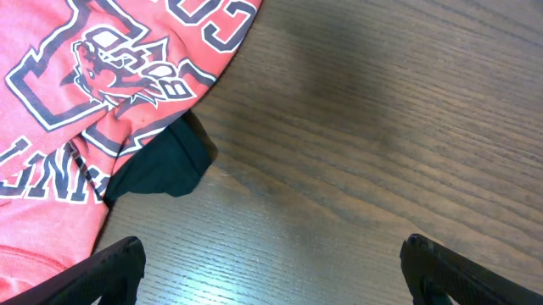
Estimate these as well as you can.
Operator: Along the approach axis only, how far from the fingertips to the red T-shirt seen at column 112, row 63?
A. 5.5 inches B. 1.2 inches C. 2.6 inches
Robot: A
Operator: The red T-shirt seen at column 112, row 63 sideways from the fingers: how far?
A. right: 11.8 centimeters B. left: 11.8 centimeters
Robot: B
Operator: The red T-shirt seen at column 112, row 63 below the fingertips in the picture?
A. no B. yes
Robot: A
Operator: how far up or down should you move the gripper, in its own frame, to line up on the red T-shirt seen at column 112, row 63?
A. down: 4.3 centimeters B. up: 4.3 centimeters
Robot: B
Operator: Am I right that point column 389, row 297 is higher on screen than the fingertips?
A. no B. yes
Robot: A
